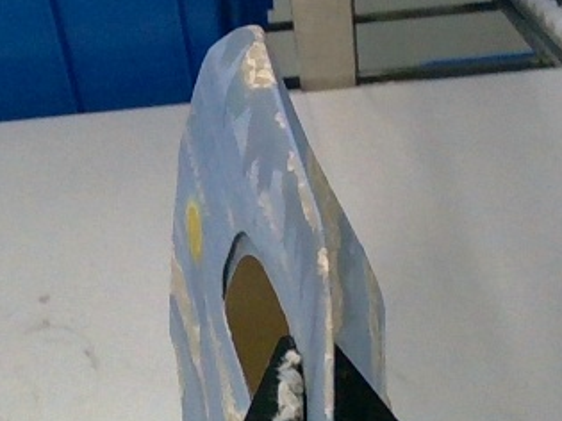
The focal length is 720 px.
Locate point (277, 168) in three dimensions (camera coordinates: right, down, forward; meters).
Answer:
(-0.001, -0.006, 0.106)

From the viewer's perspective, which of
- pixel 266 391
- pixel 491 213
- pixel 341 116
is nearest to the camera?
pixel 266 391

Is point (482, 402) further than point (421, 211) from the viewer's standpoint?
No

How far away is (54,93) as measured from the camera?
57.5 centimetres

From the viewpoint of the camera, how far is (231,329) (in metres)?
0.14

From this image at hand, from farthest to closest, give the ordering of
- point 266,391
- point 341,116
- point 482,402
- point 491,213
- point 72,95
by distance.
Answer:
point 72,95 > point 341,116 > point 491,213 > point 482,402 > point 266,391

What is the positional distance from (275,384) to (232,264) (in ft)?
0.16

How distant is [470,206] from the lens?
0.39 m

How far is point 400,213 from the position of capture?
0.40m

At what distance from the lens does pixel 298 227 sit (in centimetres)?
10.0

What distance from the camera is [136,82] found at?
1.861ft

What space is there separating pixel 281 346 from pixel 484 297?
0.898 ft

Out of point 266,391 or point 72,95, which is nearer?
point 266,391

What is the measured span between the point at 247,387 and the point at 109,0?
46.1cm

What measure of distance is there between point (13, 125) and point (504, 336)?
0.37 meters

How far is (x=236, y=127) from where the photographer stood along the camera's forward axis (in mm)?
119

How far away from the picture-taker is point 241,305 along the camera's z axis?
13.0cm

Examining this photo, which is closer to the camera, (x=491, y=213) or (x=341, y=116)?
(x=491, y=213)

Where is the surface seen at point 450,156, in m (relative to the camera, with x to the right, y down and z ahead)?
(0.099, -0.033, 0.426)

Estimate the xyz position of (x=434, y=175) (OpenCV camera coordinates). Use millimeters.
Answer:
(87, -21, 416)

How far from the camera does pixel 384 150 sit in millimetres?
439

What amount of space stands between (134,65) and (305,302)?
19.48 inches

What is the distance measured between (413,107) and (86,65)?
0.26 metres
